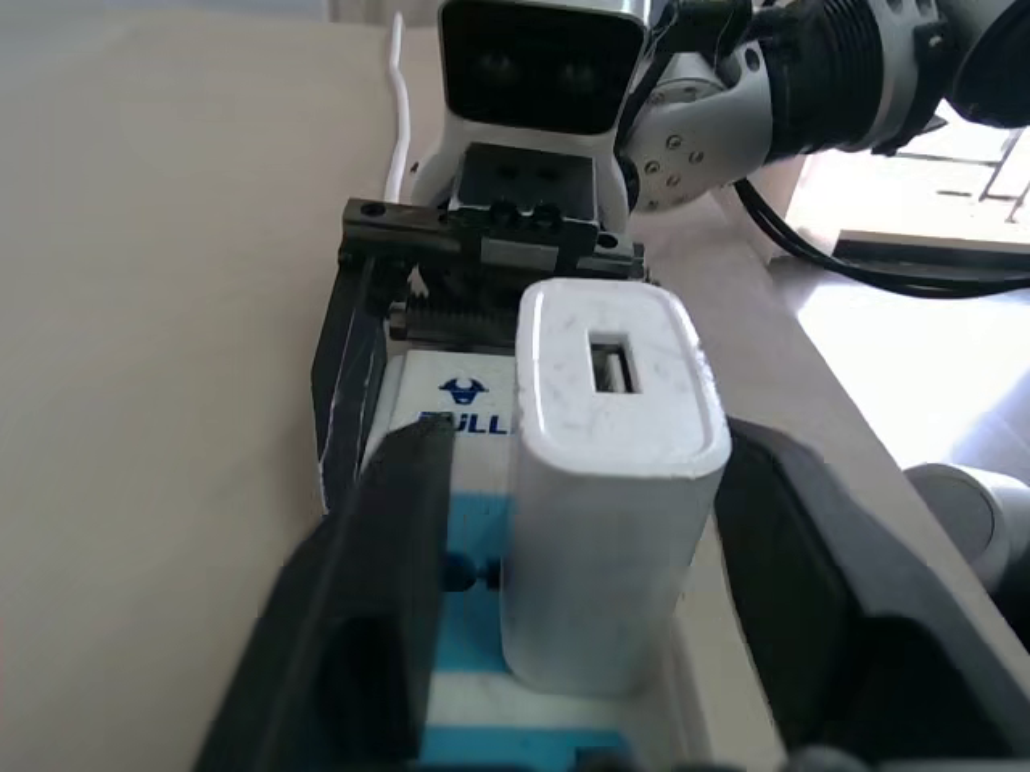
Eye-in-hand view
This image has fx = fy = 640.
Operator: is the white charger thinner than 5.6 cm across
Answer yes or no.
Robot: Yes
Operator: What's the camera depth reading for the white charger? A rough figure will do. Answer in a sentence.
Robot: The distance between the lens and the white charger is 8 cm.
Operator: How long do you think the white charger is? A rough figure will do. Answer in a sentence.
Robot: Judging from the image, the white charger is about 6 cm long.
